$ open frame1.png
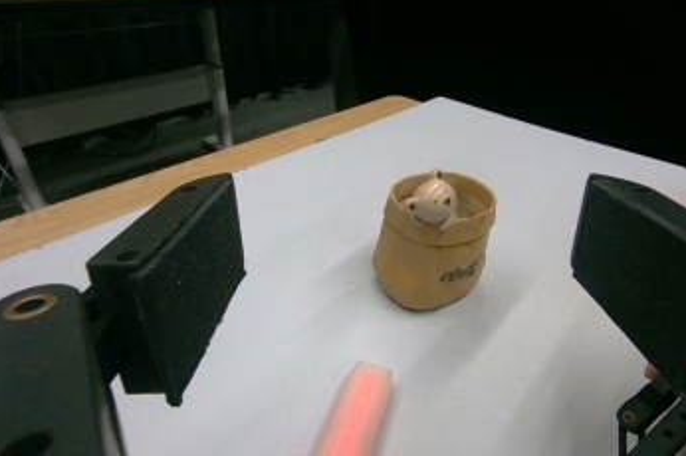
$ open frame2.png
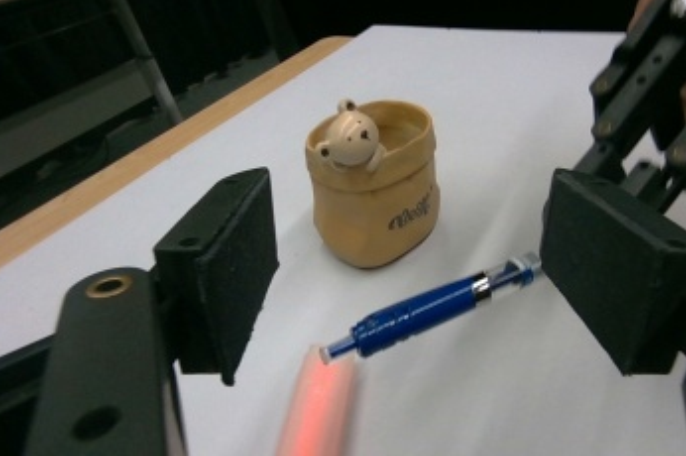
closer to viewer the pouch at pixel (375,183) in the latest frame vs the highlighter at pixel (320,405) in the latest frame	the highlighter
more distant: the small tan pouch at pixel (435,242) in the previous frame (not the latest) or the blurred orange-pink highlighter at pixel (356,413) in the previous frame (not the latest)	the small tan pouch
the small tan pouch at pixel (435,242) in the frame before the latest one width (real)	0.075 meters
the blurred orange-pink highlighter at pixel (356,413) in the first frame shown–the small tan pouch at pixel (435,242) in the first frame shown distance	0.114 meters
